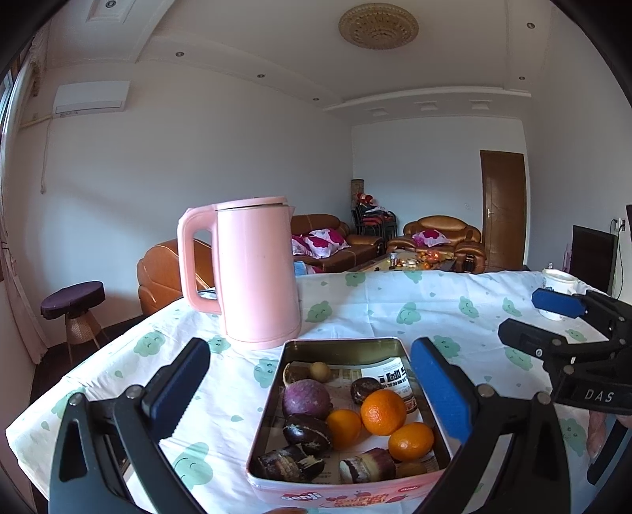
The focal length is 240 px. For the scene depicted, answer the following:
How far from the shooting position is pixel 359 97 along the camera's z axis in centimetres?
323.2

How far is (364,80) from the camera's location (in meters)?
2.66

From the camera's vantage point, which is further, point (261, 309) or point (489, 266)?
point (489, 266)

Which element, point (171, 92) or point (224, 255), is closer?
point (224, 255)

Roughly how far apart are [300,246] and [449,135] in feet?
11.51

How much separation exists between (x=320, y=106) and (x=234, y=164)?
218.5cm

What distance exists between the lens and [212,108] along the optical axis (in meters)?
2.21

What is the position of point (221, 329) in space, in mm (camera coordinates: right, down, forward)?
(-149, 100, 381)

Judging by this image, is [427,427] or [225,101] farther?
[225,101]

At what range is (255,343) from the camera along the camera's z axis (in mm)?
358

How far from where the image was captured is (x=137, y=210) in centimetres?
182.1

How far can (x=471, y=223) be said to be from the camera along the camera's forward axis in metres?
3.50

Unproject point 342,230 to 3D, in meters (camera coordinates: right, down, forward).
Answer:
(0.540, -0.644, 3.869)

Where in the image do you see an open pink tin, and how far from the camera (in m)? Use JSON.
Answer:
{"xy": [270, 411], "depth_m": 0.200}

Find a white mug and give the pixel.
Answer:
(557, 284)

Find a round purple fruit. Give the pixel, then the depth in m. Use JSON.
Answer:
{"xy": [306, 397], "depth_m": 0.196}

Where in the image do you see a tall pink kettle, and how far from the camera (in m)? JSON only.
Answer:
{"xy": [256, 273], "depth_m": 0.343}

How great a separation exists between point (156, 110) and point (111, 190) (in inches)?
37.88

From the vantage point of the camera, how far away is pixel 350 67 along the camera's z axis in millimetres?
2325

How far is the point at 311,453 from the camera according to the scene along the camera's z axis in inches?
6.15

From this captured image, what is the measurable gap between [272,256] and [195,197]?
2.40 meters
